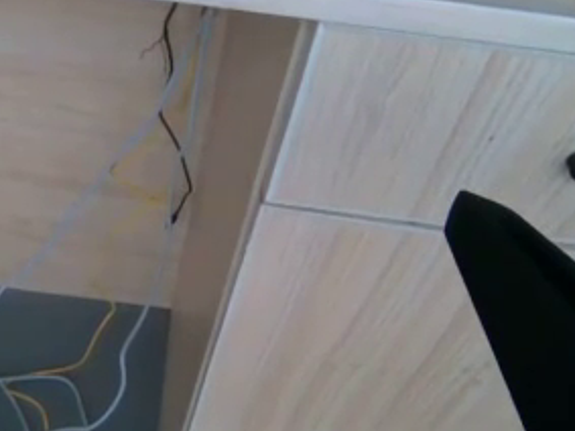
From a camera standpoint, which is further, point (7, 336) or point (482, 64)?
point (7, 336)

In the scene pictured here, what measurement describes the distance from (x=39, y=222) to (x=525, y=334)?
1060mm

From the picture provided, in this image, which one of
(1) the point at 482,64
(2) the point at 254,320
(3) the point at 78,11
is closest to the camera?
(1) the point at 482,64

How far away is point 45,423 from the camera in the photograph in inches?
39.78

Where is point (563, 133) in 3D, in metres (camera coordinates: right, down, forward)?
(0.144, -0.043, 0.400)

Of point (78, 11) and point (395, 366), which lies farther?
point (78, 11)

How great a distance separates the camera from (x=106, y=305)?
122.7cm

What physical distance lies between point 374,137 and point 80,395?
88.7cm

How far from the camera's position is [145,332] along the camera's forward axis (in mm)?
1210

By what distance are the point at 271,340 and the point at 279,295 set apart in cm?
5.9

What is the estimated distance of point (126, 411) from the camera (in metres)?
1.111

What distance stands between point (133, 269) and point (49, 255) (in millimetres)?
150

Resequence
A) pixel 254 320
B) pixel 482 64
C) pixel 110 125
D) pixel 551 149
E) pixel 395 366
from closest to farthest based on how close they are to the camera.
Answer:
1. pixel 482 64
2. pixel 551 149
3. pixel 254 320
4. pixel 395 366
5. pixel 110 125

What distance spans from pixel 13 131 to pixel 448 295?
690 millimetres

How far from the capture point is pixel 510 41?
1.163 ft

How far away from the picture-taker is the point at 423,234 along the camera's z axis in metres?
0.453

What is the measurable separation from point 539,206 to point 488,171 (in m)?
0.045

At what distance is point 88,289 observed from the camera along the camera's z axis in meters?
1.209

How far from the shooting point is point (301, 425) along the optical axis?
641 mm

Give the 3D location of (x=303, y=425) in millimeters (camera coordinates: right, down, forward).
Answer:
(14, 198, 641)

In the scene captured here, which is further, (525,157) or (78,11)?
(78,11)

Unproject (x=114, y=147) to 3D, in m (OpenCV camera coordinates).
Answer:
(-0.251, -0.099, 0.969)

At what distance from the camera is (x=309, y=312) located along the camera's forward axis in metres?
0.510
